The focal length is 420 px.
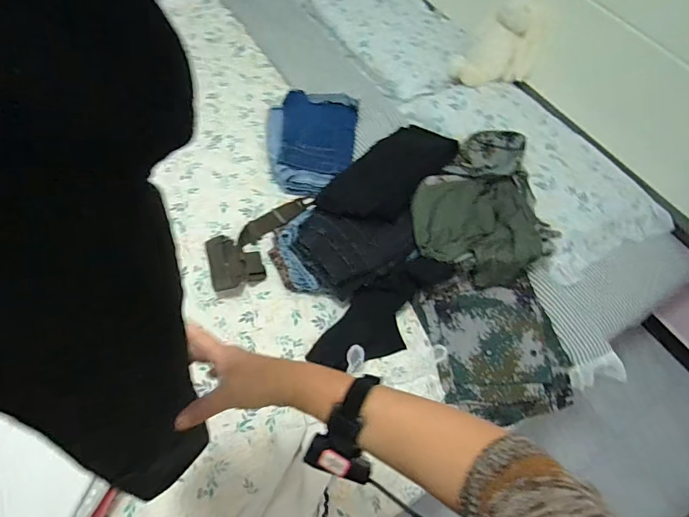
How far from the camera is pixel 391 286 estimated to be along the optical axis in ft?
3.38

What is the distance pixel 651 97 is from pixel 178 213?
134.7cm

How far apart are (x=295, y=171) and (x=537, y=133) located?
75.5 cm

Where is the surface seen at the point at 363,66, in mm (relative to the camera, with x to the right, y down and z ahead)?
(69, -680, 1503)

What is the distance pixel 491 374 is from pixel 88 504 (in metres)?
0.82

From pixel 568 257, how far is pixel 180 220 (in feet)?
3.41

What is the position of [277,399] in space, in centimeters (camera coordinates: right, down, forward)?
(-6.6, 14.1, 42.3)

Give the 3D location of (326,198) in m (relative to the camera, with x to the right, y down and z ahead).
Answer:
(-0.046, -0.153, 1.093)

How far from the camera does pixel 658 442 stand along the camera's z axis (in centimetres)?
135.4

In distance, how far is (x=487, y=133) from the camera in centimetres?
123.6

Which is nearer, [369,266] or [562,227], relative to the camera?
[369,266]

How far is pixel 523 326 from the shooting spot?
3.273 feet

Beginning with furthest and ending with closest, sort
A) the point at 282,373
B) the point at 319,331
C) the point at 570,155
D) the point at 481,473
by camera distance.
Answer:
the point at 570,155, the point at 319,331, the point at 282,373, the point at 481,473

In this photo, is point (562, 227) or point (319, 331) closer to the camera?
point (319, 331)

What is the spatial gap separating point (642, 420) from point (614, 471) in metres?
0.20

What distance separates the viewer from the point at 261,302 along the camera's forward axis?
1.03m

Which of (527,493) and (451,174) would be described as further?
(451,174)

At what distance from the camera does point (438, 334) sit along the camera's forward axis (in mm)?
1024

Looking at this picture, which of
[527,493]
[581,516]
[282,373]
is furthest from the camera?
[282,373]

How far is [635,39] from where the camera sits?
3.747 feet

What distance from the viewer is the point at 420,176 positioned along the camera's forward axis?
116.7cm

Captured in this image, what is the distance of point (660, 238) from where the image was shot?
1.21m

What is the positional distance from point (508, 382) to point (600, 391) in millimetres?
728
